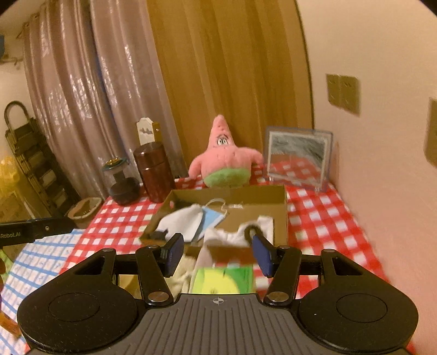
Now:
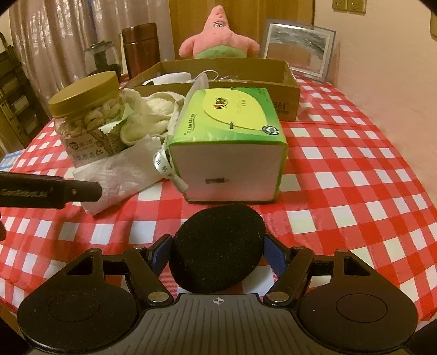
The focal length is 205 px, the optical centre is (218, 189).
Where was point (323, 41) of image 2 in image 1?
[321, 148]
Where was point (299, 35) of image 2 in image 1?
[298, 143]
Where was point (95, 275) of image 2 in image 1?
on the gripper
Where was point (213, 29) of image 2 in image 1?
[216, 150]
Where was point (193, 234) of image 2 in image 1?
out of view
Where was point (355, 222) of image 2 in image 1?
out of view
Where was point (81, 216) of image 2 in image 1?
hidden
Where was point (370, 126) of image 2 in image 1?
[361, 244]
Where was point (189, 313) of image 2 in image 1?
on the gripper
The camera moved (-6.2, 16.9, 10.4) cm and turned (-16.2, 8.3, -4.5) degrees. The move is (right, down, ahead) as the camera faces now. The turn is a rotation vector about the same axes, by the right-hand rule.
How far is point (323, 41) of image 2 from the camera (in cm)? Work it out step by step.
Same point in image 1: (321, 148)
Lens distortion: too large to triangulate
Estimated depth: about 40.2 cm
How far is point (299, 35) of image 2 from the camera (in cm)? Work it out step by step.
Same point in image 1: (298, 143)
Lens distortion: too large to triangulate
Estimated depth: about 43.4 cm
